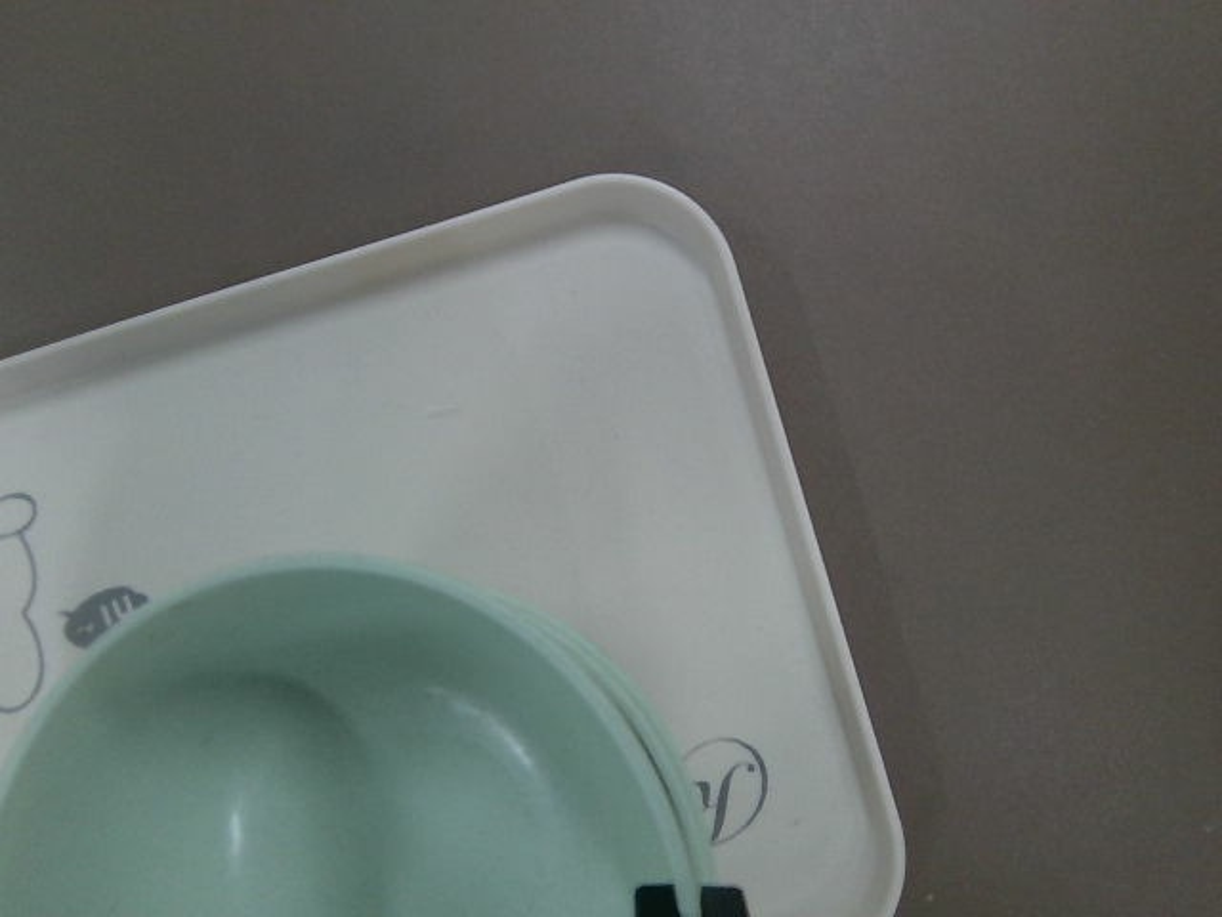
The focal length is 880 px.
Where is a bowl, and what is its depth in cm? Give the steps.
Pixel: (323, 765)
Edges: (29, 742), (659, 742)
Size in pixels = 659 - 29 = 630 px
Physical size ≈ 14.4 cm
Depth = focal length × physical size / size in pixels = 880 × 14.4 / 630 = 20.1 cm
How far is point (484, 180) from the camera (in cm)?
25.8
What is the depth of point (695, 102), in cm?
25.4
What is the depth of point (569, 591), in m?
0.25
